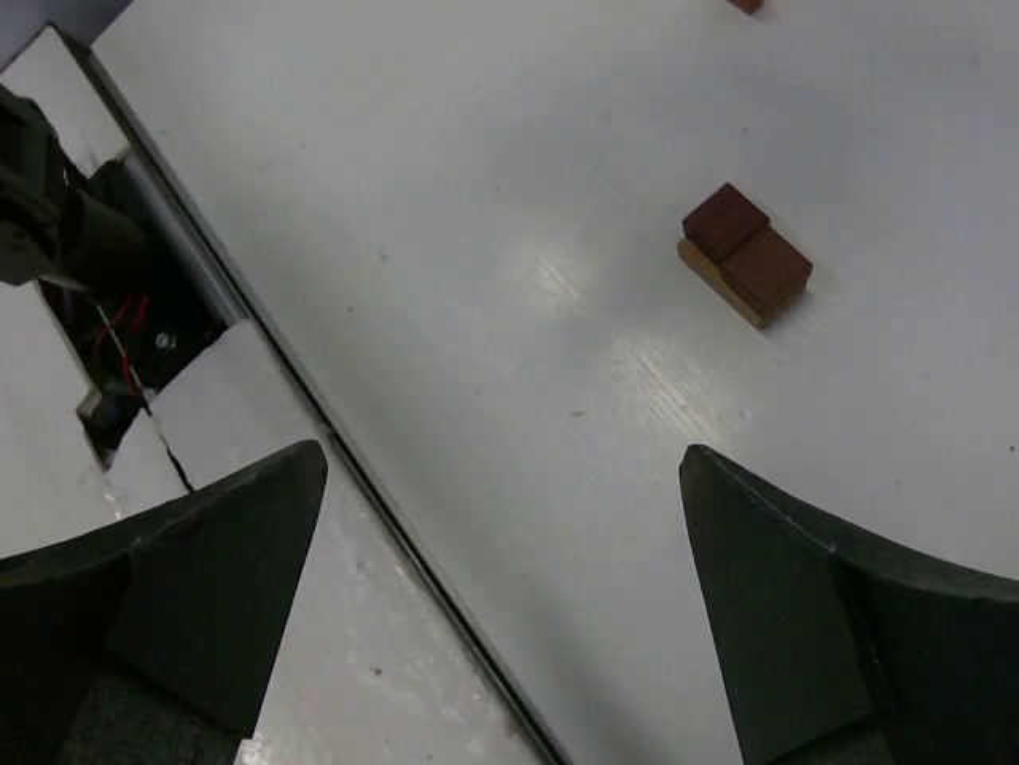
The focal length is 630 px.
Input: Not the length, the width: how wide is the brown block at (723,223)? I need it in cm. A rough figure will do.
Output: 3
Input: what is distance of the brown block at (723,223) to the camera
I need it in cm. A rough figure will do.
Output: 30
